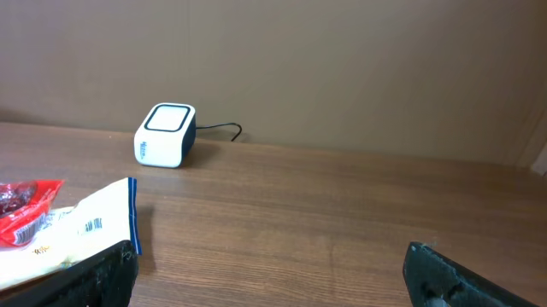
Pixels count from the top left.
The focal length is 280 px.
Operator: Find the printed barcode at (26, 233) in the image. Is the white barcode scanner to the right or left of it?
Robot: right
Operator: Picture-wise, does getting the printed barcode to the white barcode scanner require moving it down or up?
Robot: up
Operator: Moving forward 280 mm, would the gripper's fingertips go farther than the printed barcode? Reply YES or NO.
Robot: YES
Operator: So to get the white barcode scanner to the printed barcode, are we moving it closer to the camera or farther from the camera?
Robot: closer
